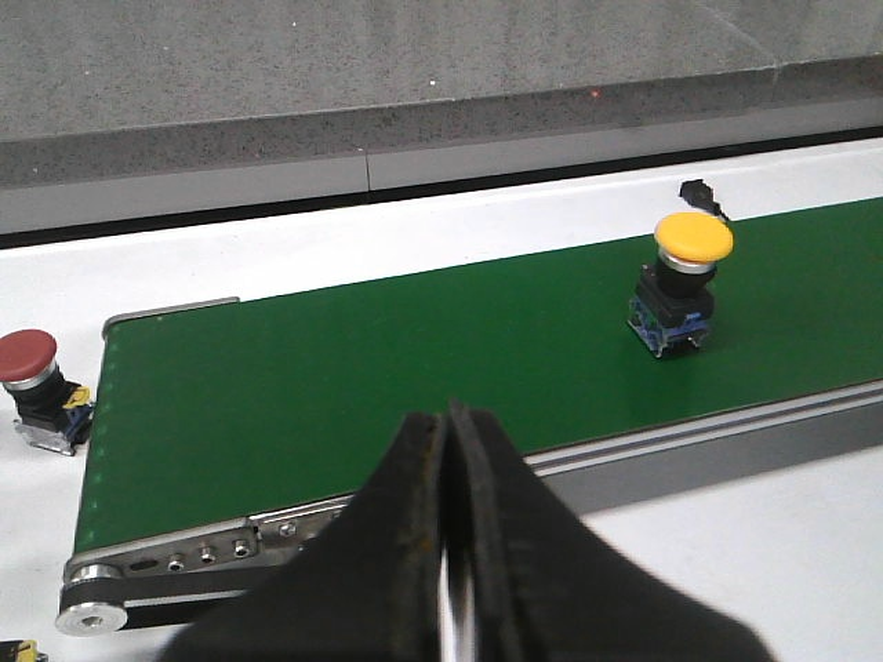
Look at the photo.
The real-world width of the yellow button at (687, 235) is close to 35 mm.
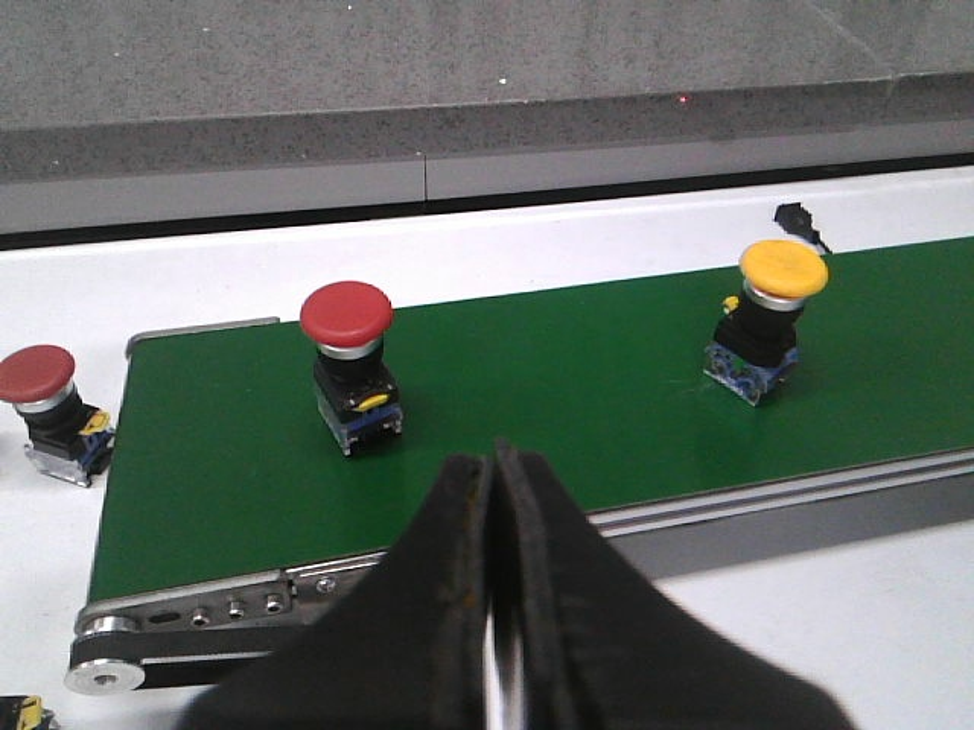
The real-world width of the red button at (346, 312) is close to 37 mm.
